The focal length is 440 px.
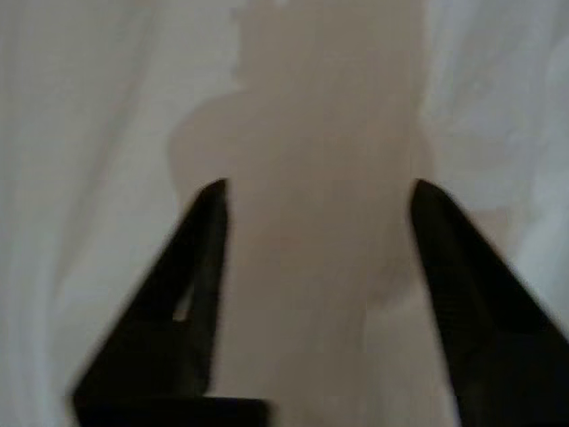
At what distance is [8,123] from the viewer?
204 millimetres

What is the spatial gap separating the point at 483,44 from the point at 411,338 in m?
0.117

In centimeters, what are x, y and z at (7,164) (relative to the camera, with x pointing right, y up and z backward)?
(-12.9, 2.3, -20.4)

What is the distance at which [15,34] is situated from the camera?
20.4 cm

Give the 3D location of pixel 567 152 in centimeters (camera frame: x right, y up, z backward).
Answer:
(9.9, 2.2, -15.3)

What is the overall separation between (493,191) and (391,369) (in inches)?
3.17

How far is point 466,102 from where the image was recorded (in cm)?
16.8

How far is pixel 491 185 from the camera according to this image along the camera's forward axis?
164 mm

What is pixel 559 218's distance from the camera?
0.506ft

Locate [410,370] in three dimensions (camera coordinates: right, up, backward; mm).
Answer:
(51, -63, -176)

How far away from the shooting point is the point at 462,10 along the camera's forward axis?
16.8cm

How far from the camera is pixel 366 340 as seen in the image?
17.9cm

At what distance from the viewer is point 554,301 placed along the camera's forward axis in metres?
0.158

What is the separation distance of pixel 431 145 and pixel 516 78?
0.123 feet

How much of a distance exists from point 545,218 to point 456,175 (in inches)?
1.34

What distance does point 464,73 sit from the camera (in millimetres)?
169

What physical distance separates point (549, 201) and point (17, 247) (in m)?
0.224

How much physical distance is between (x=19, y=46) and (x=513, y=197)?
0.225m
